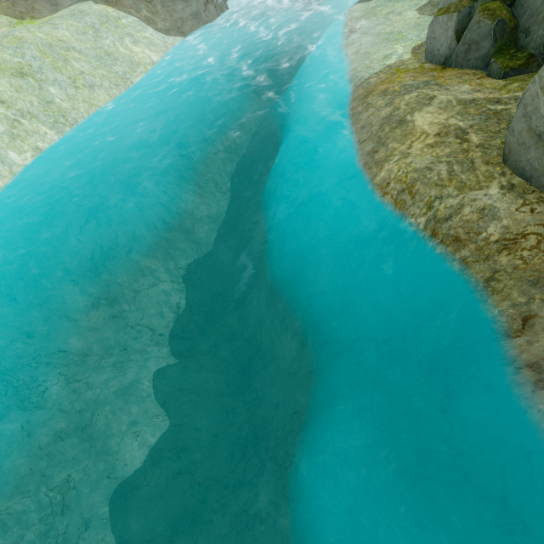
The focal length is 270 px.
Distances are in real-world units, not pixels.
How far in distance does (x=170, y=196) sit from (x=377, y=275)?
12.9 meters

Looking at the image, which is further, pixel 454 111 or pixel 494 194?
pixel 454 111

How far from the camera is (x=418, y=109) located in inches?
351

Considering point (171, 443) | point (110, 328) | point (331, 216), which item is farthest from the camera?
point (110, 328)

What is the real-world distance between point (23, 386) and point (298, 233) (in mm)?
13045

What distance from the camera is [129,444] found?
11203 millimetres

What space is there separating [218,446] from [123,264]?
34.3 ft

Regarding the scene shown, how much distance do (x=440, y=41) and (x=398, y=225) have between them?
27.6 feet

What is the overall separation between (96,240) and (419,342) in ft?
51.0

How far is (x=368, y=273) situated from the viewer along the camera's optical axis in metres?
8.89

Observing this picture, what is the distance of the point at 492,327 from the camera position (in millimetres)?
5973

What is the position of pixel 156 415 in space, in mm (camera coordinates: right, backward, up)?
(-5141, -12141, -6393)

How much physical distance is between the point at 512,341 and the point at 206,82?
952 inches

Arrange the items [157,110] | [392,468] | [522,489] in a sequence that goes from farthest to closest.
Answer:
[157,110] → [392,468] → [522,489]

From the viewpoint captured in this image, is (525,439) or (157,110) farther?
(157,110)

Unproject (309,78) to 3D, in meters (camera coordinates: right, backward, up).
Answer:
(2.20, -15.80, 11.24)

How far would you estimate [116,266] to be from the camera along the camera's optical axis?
14.6 metres

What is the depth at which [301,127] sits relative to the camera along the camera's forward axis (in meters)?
13.7

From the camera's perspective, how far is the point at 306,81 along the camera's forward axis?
53.2ft

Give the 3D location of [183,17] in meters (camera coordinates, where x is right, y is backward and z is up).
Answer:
(-7.29, -22.31, 20.88)

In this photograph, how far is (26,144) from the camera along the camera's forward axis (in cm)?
1484

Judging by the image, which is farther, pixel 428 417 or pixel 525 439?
pixel 428 417

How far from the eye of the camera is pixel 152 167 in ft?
54.2
